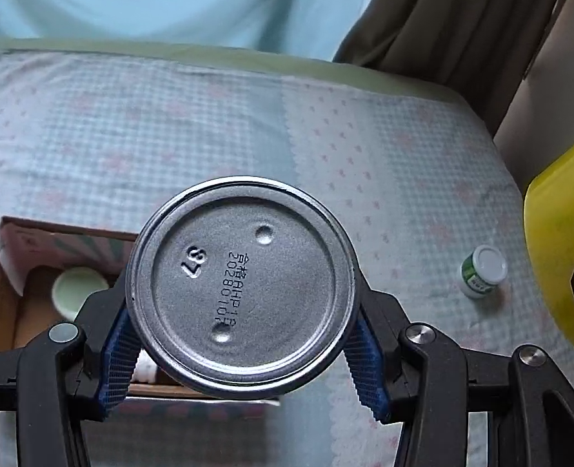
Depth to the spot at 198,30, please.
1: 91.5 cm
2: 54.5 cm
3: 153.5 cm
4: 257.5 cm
1

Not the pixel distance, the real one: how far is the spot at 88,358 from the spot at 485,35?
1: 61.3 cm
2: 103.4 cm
2

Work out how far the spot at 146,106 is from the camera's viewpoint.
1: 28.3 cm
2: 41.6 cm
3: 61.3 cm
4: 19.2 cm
3

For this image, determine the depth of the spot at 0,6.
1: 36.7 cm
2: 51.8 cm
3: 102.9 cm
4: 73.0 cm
4

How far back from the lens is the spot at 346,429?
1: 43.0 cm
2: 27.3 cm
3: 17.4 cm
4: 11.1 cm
1

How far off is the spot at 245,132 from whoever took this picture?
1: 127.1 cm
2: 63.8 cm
2

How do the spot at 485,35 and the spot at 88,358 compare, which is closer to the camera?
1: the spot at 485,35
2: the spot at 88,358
2

